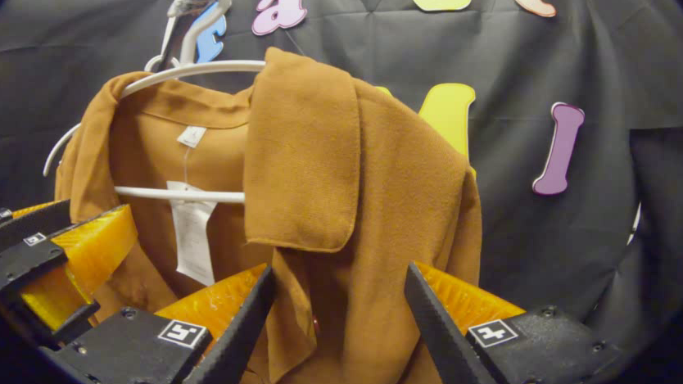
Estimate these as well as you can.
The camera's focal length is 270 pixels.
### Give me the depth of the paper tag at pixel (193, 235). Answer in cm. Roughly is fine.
18 cm

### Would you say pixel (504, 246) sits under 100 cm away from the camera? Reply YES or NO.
YES

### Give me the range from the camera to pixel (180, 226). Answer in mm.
183 mm

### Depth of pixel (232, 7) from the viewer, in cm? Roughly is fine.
72 cm

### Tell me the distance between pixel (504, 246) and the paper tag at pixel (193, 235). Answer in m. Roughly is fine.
0.73 m

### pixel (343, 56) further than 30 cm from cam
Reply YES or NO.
YES

